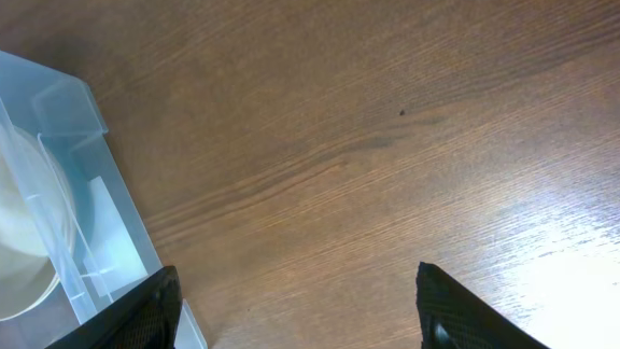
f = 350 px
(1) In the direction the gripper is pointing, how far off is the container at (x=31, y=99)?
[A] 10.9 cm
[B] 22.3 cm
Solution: [B] 22.3 cm
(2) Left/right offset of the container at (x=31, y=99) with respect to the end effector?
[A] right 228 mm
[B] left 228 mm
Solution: [B] left 228 mm
